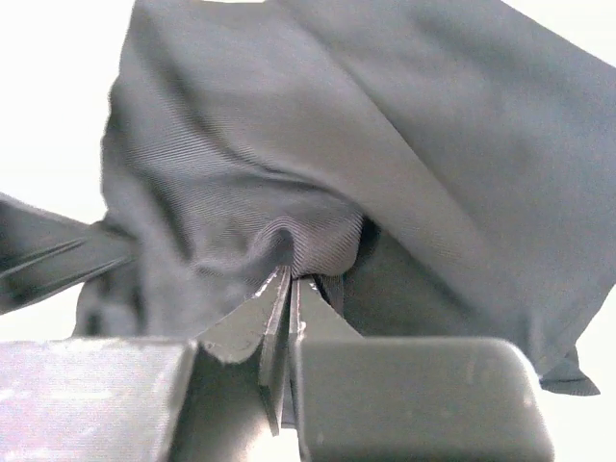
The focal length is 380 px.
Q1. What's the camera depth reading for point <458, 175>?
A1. 17.7 cm.

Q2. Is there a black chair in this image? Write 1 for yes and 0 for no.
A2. 0

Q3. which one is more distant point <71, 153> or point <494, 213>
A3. Point <71, 153>.

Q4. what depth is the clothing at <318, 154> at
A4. 16.7 cm.

